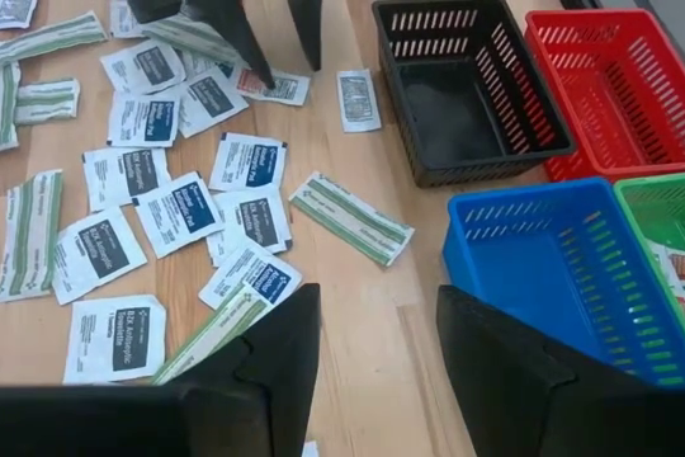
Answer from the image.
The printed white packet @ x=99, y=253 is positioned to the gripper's left.
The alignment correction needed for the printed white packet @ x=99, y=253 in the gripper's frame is 16.9 cm left and 5.4 cm down.
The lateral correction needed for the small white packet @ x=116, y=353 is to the left.
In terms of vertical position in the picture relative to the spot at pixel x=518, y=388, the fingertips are further up.
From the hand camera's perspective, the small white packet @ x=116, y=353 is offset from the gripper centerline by 10.1 cm down.
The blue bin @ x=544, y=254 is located 23.8 cm from the end effector's fingertips.
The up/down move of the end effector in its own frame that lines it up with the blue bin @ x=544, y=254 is 6.7 cm down.
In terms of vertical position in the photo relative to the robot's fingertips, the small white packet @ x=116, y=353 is further down.
